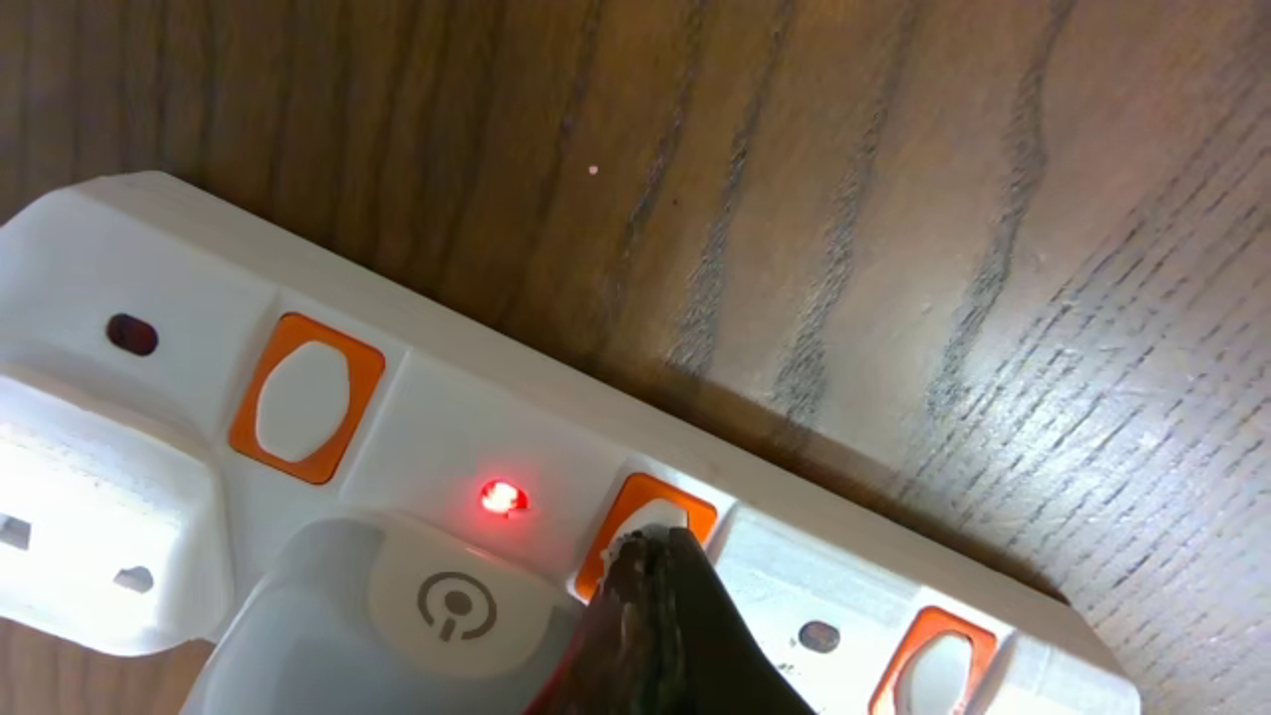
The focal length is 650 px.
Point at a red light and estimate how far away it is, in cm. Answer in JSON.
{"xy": [505, 499], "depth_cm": 9.4}
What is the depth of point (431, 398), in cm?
9.1
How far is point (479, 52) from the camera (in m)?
0.090
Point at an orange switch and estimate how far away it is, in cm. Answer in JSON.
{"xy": [320, 368], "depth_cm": 8.9}
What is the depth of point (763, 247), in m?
0.099
